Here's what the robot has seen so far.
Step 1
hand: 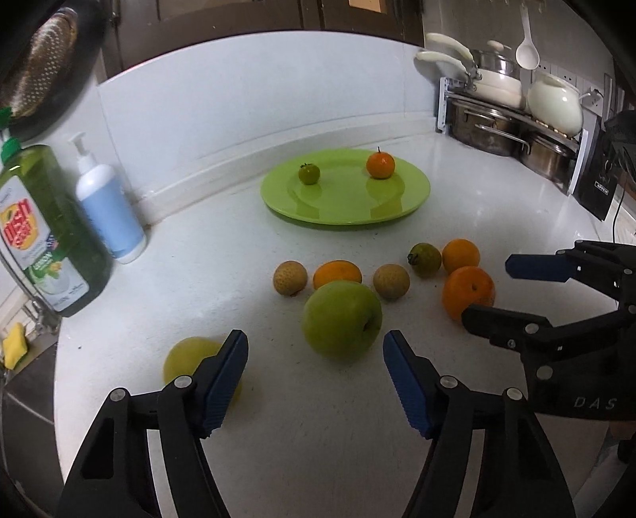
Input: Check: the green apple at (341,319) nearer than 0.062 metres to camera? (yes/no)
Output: no
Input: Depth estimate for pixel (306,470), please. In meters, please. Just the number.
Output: 0.107
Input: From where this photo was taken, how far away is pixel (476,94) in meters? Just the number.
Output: 0.386
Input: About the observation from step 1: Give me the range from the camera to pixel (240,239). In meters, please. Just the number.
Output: 0.264
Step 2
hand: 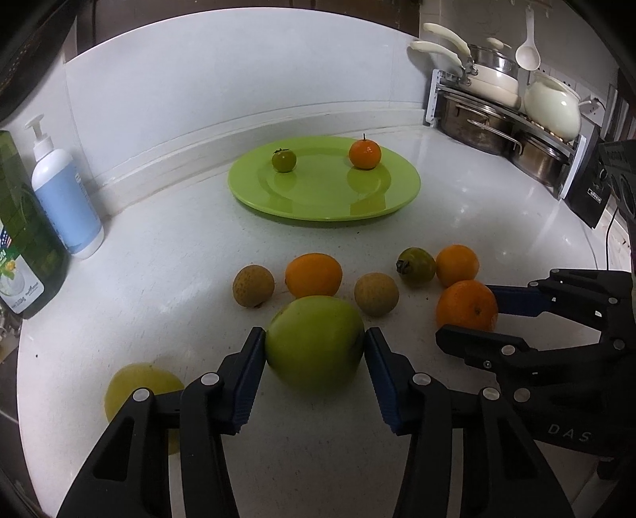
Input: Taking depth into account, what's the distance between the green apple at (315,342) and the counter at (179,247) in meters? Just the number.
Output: 0.175
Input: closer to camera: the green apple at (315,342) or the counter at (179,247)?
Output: green apple
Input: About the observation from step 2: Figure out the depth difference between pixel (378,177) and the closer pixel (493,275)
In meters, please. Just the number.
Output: 0.093
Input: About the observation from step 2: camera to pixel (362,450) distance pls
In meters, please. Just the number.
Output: 0.101
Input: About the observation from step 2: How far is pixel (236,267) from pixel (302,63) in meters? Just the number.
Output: 0.352
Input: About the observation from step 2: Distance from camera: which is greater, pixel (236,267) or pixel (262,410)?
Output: pixel (236,267)
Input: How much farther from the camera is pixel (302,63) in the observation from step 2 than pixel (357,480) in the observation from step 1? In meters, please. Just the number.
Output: 0.191
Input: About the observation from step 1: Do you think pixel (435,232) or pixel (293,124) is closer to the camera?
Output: pixel (435,232)
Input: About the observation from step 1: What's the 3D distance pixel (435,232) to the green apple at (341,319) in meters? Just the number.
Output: 0.175
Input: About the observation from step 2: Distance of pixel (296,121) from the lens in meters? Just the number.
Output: 0.350
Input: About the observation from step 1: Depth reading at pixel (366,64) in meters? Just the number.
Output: 0.353
